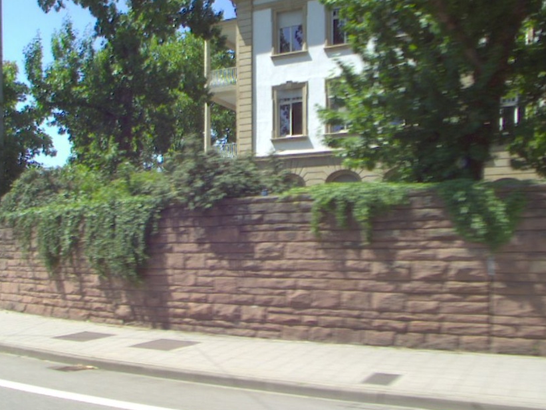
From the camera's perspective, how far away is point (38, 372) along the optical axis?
9.00 meters

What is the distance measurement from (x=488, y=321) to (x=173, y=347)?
16.0ft

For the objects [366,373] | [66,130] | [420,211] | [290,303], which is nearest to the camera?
[366,373]

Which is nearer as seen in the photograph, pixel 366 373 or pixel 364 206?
pixel 366 373

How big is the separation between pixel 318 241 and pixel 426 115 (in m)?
4.83

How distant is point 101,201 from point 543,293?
8680 millimetres

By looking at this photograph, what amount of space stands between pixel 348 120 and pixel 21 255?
864cm

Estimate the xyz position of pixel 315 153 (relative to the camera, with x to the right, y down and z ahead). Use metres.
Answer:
(2.15, -2.54, 34.70)

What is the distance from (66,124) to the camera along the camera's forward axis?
24.4m

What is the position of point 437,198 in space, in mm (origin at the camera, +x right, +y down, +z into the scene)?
(2470, -82, 10174)

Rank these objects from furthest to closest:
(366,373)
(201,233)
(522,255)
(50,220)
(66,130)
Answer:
1. (66,130)
2. (50,220)
3. (201,233)
4. (522,255)
5. (366,373)

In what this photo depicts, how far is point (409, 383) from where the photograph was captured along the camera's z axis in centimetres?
791

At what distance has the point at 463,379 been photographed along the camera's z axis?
8127 mm

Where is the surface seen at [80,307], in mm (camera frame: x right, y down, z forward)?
(-4283, 2185, 14109)

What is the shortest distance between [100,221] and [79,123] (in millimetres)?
13884

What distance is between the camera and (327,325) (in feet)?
35.3

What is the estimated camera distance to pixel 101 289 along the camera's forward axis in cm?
1364

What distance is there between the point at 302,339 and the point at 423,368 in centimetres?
271

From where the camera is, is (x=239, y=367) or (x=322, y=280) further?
(x=322, y=280)

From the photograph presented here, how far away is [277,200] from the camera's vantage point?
11.3 meters

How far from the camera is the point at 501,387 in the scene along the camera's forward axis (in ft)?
25.1

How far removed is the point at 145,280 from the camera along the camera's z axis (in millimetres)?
12763

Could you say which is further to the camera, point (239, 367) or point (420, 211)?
point (420, 211)
